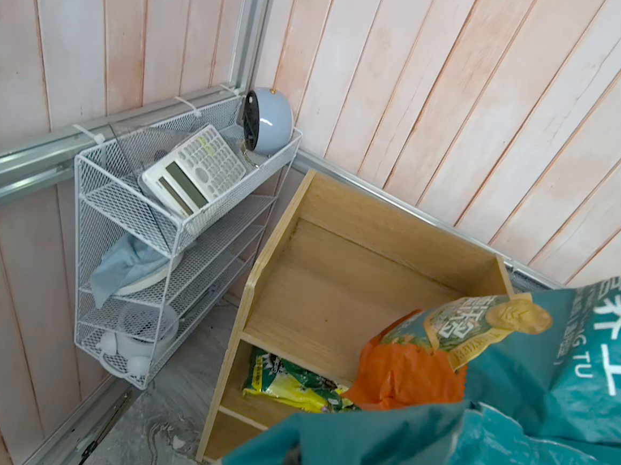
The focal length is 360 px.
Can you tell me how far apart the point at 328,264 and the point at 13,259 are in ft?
1.188

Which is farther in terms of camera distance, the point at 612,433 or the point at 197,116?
the point at 197,116

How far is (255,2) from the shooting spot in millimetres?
553

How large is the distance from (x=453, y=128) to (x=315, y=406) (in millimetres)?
438

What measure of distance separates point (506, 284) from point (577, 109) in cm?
24.6

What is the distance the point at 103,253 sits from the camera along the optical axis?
439mm

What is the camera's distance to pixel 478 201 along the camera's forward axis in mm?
594

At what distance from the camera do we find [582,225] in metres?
0.555

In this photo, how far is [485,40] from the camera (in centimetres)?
50.7

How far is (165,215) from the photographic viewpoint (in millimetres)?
336

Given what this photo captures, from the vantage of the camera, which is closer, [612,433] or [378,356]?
[612,433]

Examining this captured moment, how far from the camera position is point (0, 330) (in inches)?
15.21

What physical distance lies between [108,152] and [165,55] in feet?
0.525

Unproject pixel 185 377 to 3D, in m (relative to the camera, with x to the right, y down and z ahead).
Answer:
(-0.232, 0.254, 0.656)

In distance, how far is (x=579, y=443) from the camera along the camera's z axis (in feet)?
0.735

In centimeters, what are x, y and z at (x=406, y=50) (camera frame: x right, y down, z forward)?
(14.1, -24.9, 54.3)

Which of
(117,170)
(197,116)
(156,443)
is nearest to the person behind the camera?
(117,170)

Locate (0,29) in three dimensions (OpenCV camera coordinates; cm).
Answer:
(-23.7, -14.5, 28.4)

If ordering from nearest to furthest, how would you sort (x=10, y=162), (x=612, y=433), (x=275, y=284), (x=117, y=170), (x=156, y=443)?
(x=612, y=433)
(x=10, y=162)
(x=117, y=170)
(x=275, y=284)
(x=156, y=443)

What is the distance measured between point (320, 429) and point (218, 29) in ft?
1.832

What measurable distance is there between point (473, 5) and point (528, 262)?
0.380 meters

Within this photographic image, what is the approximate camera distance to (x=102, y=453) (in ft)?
1.734

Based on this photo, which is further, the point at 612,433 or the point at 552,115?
the point at 552,115
